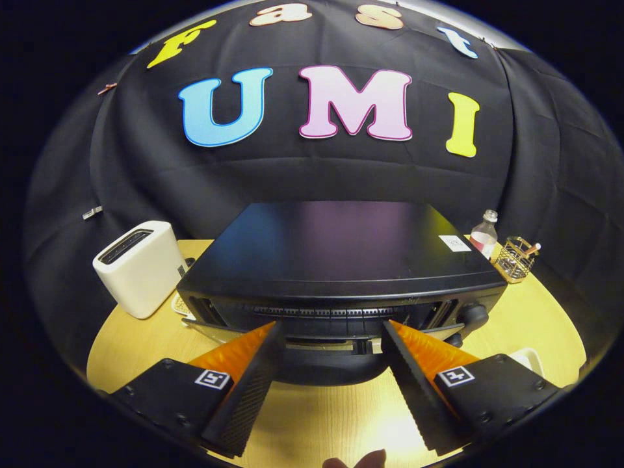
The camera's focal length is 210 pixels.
Question: If I'm looking through this camera, how far away is the spot at column 245, row 340 (cm)? Round it.
Answer: 11 cm.

Question: Is the spot at column 164, row 227 set back farther from the camera than the spot at column 434, row 151?
Answer: No.

Question: closer to camera: the spot at column 244, row 388 or the spot at column 199, row 197?
Answer: The spot at column 244, row 388.

Question: the depth at the spot at column 246, row 339 (cm)? Round it.
Answer: 12 cm.

Question: What's the distance between the spot at column 246, row 339 and the spot at column 244, row 388 (cm)? Round it.
Answer: 5 cm.

